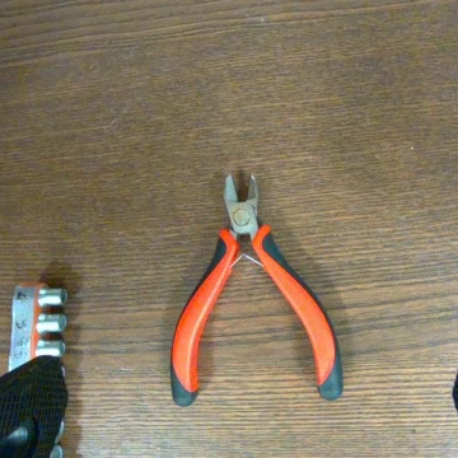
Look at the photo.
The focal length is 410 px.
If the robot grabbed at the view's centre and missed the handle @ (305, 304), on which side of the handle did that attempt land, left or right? Left
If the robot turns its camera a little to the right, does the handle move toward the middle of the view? Yes
